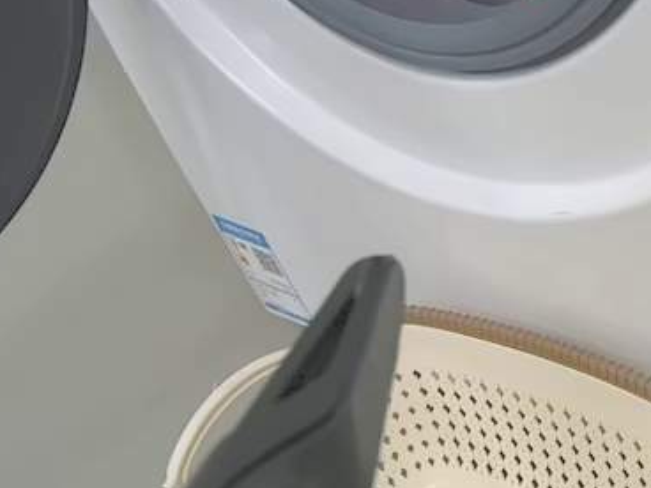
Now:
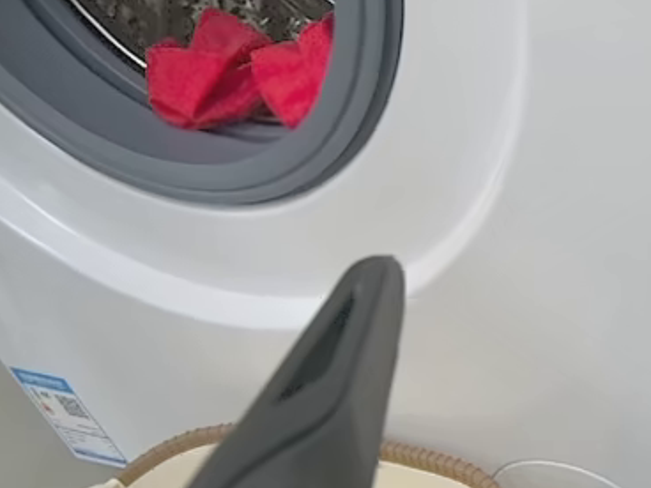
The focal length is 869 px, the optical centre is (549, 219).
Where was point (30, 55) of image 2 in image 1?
out of view
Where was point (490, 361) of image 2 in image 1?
out of view
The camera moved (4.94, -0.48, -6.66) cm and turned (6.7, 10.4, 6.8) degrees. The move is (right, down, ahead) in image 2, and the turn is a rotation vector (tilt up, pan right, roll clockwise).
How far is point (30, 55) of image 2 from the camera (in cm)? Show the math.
Same point in image 1: out of view, so can't triangulate
Depth ~ 53.3 cm
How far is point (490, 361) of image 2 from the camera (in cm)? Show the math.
Same point in image 1: out of view, so can't triangulate
Depth ~ 48.0 cm
